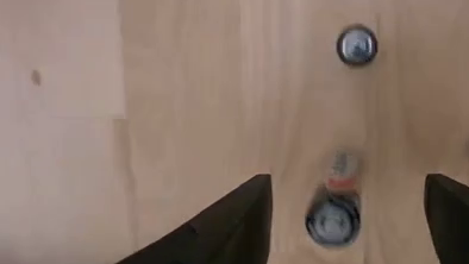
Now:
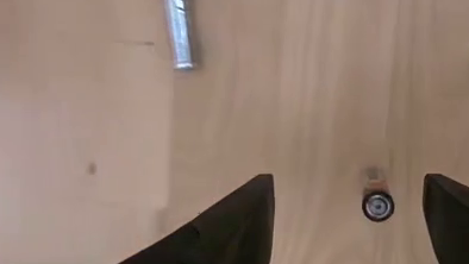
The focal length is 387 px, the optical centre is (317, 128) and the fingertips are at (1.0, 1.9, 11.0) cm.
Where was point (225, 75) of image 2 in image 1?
out of view
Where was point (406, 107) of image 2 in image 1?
out of view
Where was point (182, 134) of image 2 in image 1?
[134, 25]
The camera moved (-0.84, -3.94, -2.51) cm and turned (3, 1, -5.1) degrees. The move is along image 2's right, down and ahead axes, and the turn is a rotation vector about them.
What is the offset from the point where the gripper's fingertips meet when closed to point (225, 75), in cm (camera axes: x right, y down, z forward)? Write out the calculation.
Match in image 1: out of view, so can't triangulate
Depth by eye: about 16.3 cm
Right of the camera = (x - centre x) * depth / focal length = (225 - 317) * 16.3 / 387 = -3.9 cm
Down from the camera = (y - centre y) * depth / focal length = (75 - 128) * 16.3 / 387 = -2.2 cm
Offset = (right, down, depth) - fingertips = (-3.9, -2.2, 16.3) - (1.0, 1.9, 11.0) = (-4.9, -4.1, 5.3) cm
Between the fingers? no
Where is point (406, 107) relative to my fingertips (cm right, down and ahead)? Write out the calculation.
Match in image 1: out of view, so can't triangulate
Depth by eye: about 15.8 cm
Right of the camera = (x - centre x) * depth / focal length = (406 - 317) * 15.8 / 387 = 3.6 cm
Down from the camera = (y - centre y) * depth / focal length = (107 - 128) * 15.8 / 387 = -0.9 cm
Offset = (right, down, depth) - fingertips = (3.6, -0.9, 15.8) - (1.0, 1.9, 11.0) = (2.6, -2.8, 4.8) cm
Between the fingers? no
